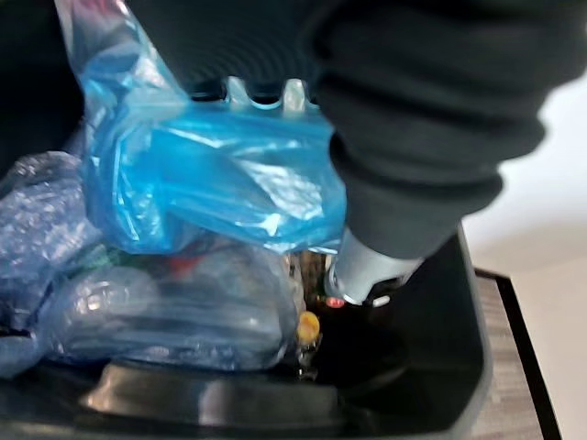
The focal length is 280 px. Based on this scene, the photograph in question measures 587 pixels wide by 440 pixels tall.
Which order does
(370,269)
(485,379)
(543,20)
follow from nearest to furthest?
(543,20), (370,269), (485,379)

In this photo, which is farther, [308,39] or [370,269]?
[370,269]

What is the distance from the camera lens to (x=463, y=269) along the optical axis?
219 mm

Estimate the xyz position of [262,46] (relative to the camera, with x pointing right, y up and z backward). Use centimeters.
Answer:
(-0.8, 3.6, -5.5)

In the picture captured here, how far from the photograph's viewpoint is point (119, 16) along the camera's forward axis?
0.349 ft

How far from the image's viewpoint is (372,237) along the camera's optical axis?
0.266 ft

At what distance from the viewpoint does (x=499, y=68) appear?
40 mm

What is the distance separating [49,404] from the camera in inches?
4.77

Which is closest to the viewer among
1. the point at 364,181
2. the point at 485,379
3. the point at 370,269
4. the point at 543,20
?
the point at 543,20

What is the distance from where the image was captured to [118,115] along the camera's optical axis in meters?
0.093

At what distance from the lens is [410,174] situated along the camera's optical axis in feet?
0.198

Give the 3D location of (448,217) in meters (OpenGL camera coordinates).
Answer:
(0.036, 0.003, -0.068)

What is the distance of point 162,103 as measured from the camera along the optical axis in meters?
0.091

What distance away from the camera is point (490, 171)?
60 millimetres

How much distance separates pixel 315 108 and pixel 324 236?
46 mm

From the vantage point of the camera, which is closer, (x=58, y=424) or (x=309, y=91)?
(x=309, y=91)

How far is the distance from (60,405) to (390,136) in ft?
0.557

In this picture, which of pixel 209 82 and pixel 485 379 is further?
pixel 485 379

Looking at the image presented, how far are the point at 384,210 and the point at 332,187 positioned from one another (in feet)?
0.114

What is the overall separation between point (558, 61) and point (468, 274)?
20.7cm

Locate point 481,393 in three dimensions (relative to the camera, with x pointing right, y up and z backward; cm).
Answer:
(10.8, -10.0, -16.9)

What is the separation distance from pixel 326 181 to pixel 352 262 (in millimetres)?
31
